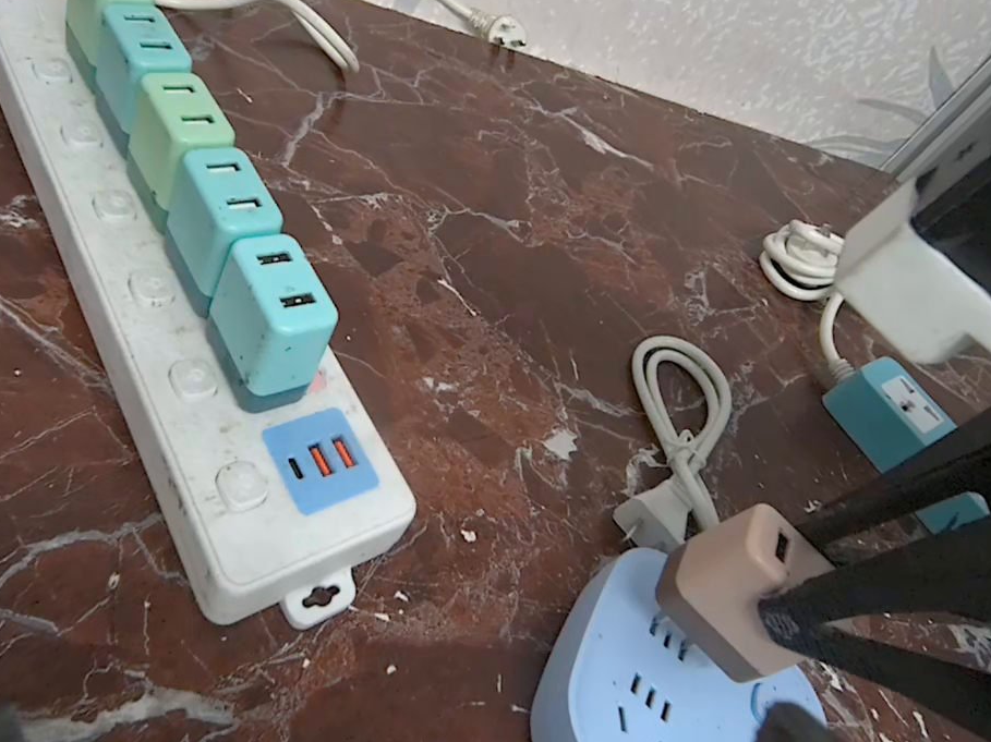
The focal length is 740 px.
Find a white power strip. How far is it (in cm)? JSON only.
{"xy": [266, 549], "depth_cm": 23.4}
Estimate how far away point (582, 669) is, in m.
0.251
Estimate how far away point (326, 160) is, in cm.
42.4
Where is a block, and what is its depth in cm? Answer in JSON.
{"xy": [274, 314], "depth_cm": 23.5}
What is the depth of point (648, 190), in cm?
55.7
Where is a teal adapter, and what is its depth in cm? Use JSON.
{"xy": [222, 209], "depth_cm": 25.5}
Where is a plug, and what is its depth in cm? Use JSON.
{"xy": [651, 513], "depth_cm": 32.5}
